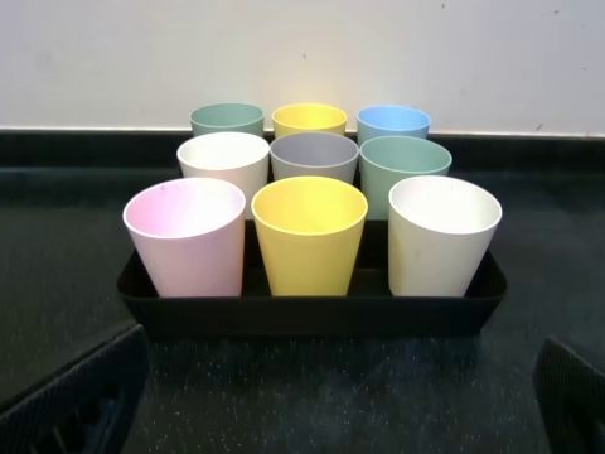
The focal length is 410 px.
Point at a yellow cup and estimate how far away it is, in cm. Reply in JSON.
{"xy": [310, 208], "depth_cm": 29.4}
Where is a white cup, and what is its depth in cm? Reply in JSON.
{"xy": [445, 216], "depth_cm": 29.5}
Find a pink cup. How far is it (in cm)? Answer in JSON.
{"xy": [184, 215], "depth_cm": 28.1}
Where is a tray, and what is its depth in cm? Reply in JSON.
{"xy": [374, 314], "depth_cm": 26.5}
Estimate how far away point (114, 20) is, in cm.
41.2
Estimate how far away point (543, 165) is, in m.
0.494
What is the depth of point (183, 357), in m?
0.268
